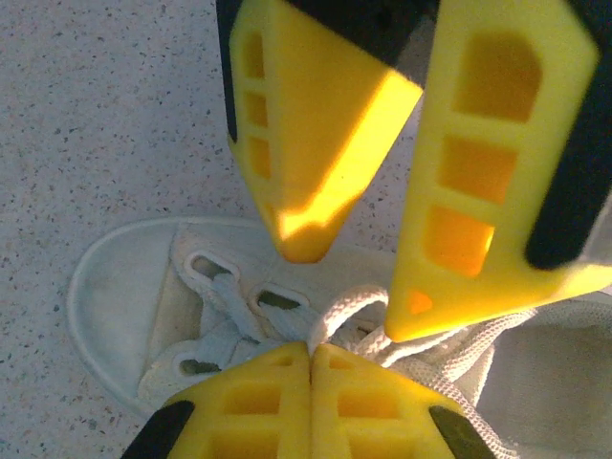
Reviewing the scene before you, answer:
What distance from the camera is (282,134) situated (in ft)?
0.28

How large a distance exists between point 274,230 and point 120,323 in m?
0.09

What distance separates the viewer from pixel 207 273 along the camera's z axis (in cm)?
14.3

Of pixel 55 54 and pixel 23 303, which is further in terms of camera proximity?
pixel 55 54

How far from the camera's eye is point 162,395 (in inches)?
5.37

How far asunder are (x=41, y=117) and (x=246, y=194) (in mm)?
147

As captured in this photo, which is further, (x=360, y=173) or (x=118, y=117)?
(x=118, y=117)

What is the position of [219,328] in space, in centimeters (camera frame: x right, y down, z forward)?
(-3.1, 3.5, 13.2)

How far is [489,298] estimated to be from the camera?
0.06 m

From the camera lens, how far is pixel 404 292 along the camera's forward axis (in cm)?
6.7

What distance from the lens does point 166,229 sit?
6.01 inches

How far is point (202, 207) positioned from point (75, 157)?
0.09 m

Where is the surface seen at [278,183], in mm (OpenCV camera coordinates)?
(-7, -11, 89)

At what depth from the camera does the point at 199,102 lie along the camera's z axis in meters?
0.23

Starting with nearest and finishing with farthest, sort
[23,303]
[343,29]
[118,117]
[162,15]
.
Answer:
1. [343,29]
2. [23,303]
3. [118,117]
4. [162,15]

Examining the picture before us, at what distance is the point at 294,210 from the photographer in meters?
0.09

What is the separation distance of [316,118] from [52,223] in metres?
0.20

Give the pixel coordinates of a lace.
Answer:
(346, 308)
